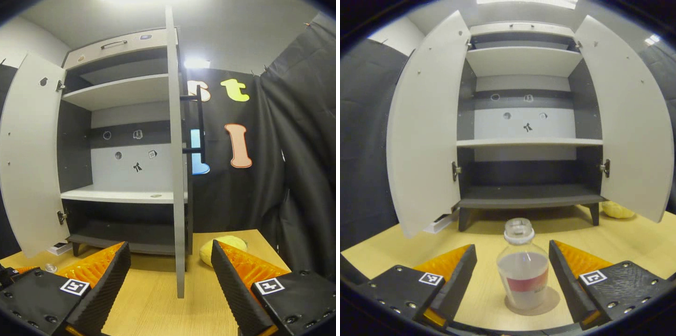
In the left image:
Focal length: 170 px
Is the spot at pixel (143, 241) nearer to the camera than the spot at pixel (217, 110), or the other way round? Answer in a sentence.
That's the spot at pixel (143, 241).
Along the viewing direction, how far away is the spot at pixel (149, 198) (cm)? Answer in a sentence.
I'd say 52.7 cm.
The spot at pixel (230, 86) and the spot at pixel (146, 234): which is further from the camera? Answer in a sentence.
The spot at pixel (230, 86), it's more distant.
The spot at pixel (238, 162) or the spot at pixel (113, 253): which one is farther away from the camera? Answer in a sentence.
The spot at pixel (238, 162) is the farther one.
